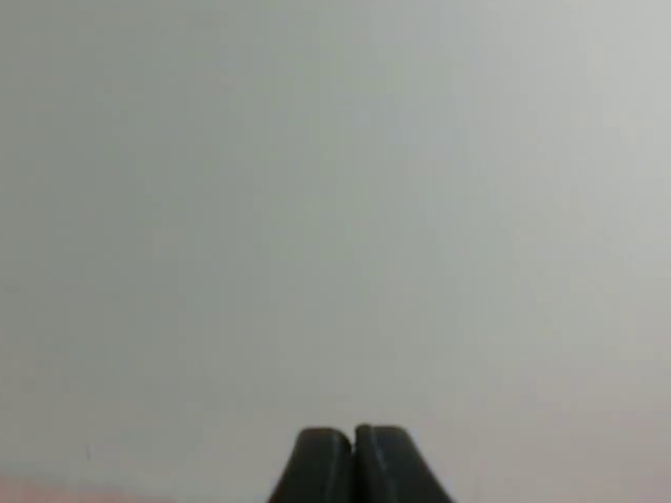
Query: What's the camera's distance to point <268, 33>?
Result: It's roughly 22.2 inches from the lens.
Query: Based on this photo, what's the distance between point <258, 402> and point <481, 255>?
Result: Roughly 6.8 inches.
Query: Estimate the camera's range to point <357, 241>.
Result: Estimated at 23.0 inches.
Query: What's the depth of point <465, 291> in this frame?
Result: It's about 23.1 inches away.
